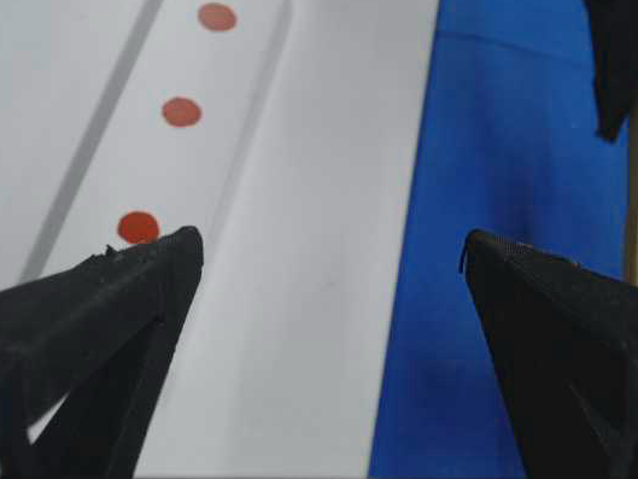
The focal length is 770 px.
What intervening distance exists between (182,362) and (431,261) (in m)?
0.121

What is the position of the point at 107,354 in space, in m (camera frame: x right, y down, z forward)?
(-0.032, 0.017, 0.117)

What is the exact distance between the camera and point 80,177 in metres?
0.344

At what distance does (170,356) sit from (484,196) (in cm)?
25.5

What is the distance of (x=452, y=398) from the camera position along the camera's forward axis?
1.061ft

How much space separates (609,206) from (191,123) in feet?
0.692

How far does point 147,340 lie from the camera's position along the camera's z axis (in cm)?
14.2

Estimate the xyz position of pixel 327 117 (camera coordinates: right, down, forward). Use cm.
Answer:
(0.4, -6.1, 38.2)

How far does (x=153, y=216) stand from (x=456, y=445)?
0.157 m

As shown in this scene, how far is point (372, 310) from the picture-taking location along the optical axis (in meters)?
0.335

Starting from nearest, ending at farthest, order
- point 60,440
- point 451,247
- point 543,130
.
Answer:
point 60,440
point 451,247
point 543,130

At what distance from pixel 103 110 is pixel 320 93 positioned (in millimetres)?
107

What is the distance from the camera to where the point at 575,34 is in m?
0.440

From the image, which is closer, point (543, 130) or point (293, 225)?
point (293, 225)

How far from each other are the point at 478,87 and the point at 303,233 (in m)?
0.136

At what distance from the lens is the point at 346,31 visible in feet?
1.350

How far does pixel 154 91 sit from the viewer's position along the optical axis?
35.3 centimetres

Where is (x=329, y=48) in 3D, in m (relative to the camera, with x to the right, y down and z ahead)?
(0.006, -0.101, 0.404)

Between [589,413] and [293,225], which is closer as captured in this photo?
[589,413]

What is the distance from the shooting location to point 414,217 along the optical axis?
363 millimetres

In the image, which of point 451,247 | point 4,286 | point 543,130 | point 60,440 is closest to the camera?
point 60,440

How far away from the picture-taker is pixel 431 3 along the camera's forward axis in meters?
0.432

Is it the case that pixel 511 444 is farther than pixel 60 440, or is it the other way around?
pixel 511 444
